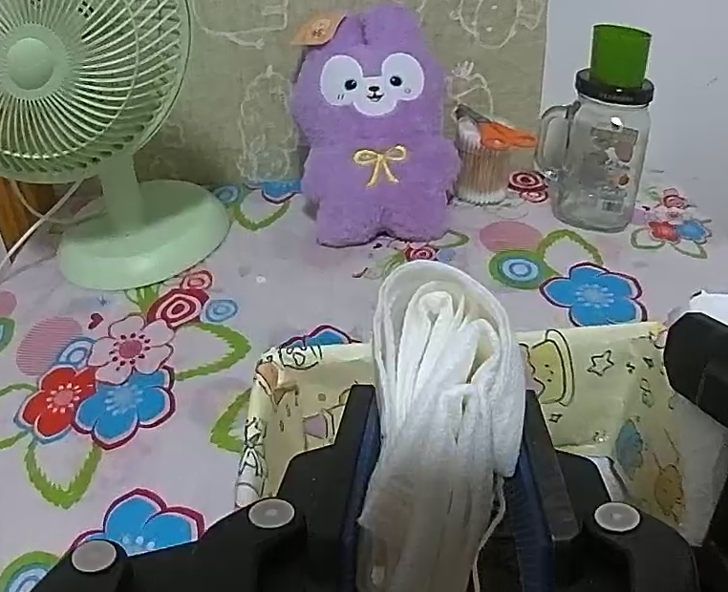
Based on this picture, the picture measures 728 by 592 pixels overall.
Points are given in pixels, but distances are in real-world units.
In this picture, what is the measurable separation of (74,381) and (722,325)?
40.2cm

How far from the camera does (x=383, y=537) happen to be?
0.285 feet

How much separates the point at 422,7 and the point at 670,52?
286 mm

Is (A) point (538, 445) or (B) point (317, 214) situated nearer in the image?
(A) point (538, 445)

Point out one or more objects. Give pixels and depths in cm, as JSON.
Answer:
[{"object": "yellow fabric basket", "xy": [604, 358], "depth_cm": 26.6}]

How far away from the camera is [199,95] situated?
1.853 ft

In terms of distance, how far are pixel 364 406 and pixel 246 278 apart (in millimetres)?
385

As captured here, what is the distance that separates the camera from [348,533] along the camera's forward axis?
79 millimetres

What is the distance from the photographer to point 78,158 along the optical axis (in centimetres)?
38.3

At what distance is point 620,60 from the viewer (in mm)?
427

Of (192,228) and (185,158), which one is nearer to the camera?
(192,228)

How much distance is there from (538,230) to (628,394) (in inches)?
10.48

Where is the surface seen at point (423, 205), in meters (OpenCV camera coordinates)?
(0.050, -0.076, 0.493)

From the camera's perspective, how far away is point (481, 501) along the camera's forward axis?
0.09m

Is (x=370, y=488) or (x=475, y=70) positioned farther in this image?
(x=475, y=70)

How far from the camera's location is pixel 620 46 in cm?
42.0

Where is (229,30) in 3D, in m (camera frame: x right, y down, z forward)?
(-0.138, -0.257, 0.527)

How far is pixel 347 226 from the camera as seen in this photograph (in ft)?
1.63
